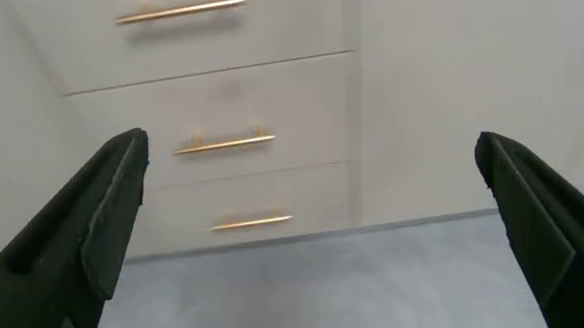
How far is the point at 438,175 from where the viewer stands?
90.2 centimetres

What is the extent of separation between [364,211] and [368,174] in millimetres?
134

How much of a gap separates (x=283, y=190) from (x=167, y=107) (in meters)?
0.300

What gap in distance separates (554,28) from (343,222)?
55.2 cm

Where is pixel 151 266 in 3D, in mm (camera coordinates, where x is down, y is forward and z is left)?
(249, 1061, 344)

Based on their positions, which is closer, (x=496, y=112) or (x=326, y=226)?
(x=496, y=112)

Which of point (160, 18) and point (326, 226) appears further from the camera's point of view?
point (326, 226)

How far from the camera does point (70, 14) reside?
53.6 centimetres

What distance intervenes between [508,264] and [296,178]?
0.509 meters

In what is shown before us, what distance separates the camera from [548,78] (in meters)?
0.733

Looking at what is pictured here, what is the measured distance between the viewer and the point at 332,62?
0.646 meters

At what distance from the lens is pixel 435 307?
91.1 cm

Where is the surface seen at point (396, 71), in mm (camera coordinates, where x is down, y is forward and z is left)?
(-144, 676, -162)

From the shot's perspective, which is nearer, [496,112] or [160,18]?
[160,18]

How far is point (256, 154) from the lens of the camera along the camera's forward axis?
777mm

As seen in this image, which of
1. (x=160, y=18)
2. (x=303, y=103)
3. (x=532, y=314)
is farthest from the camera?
(x=532, y=314)

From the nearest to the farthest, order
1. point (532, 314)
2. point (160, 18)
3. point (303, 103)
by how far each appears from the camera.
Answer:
point (160, 18) → point (303, 103) → point (532, 314)

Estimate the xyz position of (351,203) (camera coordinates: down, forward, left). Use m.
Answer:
(0.084, 0.939, -0.126)

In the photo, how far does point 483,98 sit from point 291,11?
1.249 feet

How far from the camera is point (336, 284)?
965mm

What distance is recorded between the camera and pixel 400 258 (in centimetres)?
98.7

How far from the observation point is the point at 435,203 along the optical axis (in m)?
0.989

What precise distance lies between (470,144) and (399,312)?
0.372 meters
